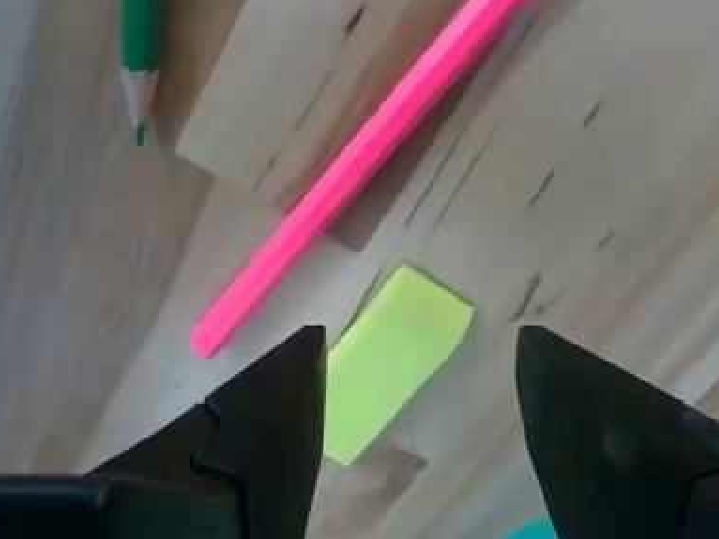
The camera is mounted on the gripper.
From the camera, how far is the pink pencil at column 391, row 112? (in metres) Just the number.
0.117

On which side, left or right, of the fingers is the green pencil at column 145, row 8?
left

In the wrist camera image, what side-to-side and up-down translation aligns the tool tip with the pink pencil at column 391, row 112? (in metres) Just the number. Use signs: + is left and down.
(0.007, -0.040)

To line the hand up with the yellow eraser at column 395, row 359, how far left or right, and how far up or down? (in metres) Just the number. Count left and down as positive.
(0.006, 0.017)

